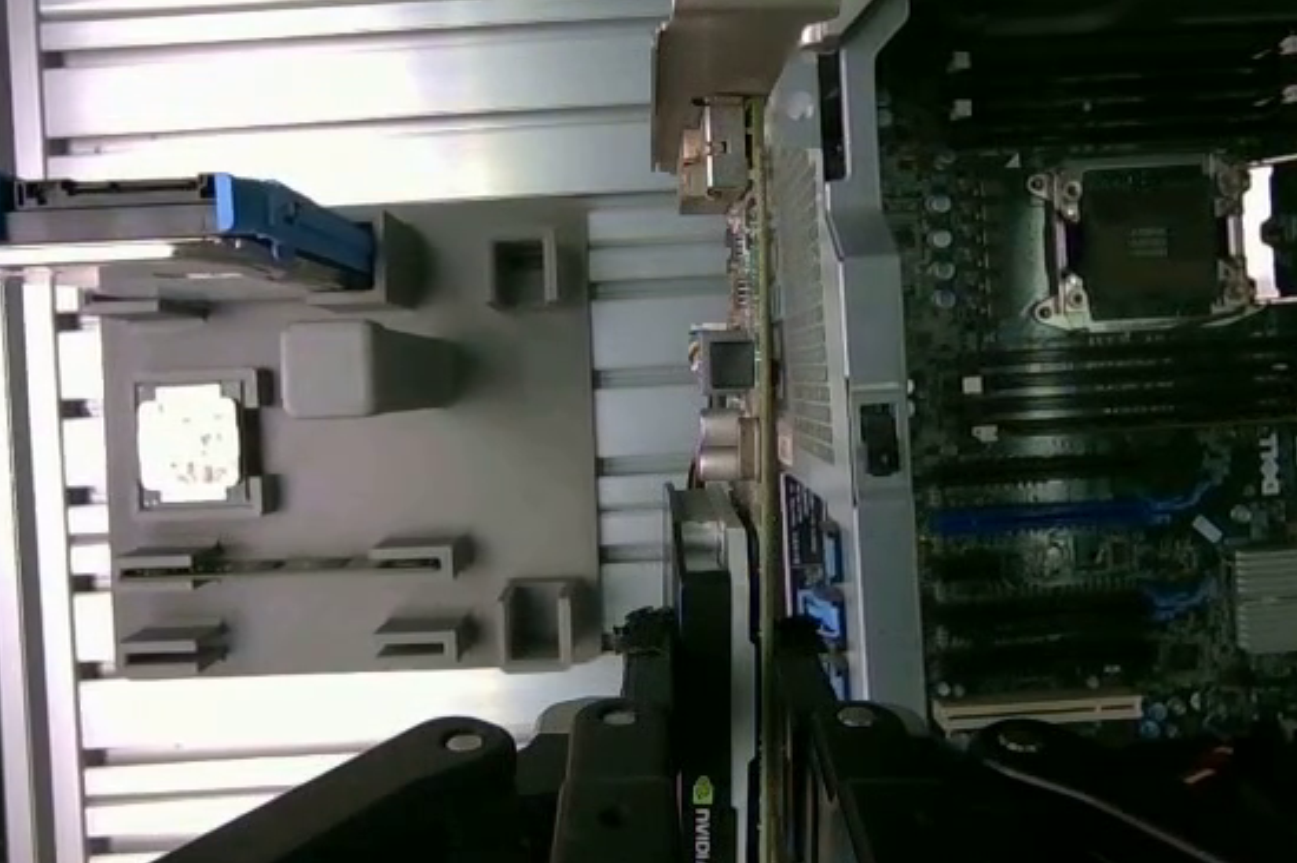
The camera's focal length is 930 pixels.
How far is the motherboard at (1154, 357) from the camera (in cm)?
40.1
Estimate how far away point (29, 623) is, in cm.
41.9
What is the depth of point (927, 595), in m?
0.40
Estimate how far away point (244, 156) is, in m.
0.42
